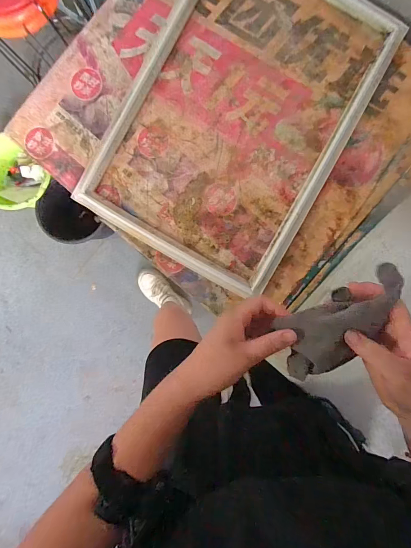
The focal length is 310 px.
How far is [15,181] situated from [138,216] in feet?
3.023

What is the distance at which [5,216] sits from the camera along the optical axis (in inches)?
52.98

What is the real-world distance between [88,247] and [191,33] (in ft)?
3.398

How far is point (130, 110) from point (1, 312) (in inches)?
50.69

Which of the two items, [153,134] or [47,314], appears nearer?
[153,134]

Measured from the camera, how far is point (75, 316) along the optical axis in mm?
1423

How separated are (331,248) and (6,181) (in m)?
1.183

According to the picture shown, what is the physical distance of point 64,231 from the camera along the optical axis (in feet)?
3.487

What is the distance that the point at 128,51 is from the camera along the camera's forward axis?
486 mm

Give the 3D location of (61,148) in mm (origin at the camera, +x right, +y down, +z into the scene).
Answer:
(-240, -213, 516)

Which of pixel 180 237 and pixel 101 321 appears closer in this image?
pixel 180 237

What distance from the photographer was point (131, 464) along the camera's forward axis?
0.980 feet

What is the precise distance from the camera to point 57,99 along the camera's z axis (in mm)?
506

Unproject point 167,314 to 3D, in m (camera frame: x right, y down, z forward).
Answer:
(-0.095, 0.098, 0.815)

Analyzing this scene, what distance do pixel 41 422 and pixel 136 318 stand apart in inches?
25.19

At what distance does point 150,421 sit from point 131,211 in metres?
0.328

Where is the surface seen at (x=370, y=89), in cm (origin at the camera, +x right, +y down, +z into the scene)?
(26.6, -29.8, 45.3)

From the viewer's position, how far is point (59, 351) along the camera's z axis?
4.762 feet

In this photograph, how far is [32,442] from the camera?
1474 mm

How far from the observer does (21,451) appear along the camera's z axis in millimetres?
1480

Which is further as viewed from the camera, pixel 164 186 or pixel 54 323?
pixel 54 323
